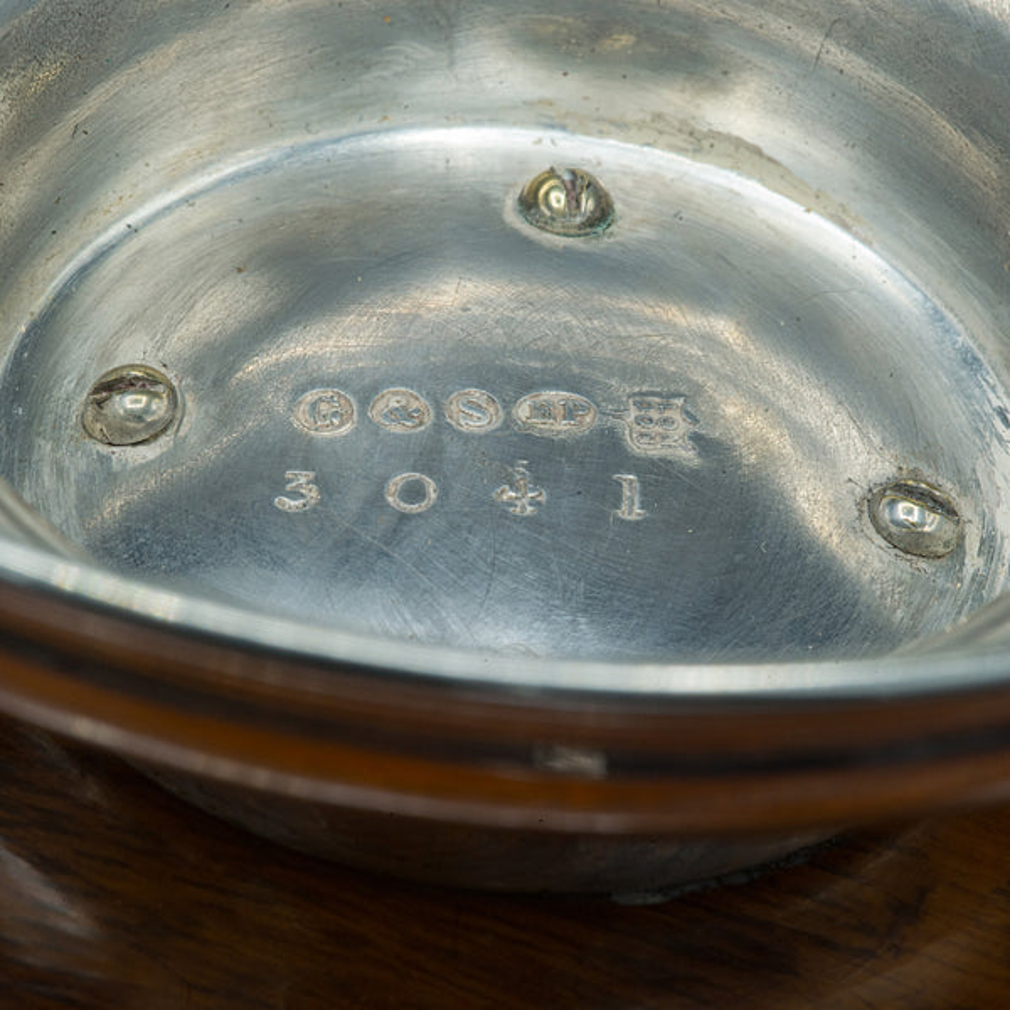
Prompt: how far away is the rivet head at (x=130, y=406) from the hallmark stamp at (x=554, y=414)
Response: I get 23 millimetres.

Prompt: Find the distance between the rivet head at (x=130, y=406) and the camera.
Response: I'd estimate 110 millimetres.

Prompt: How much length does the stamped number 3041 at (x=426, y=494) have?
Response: About 19 millimetres.

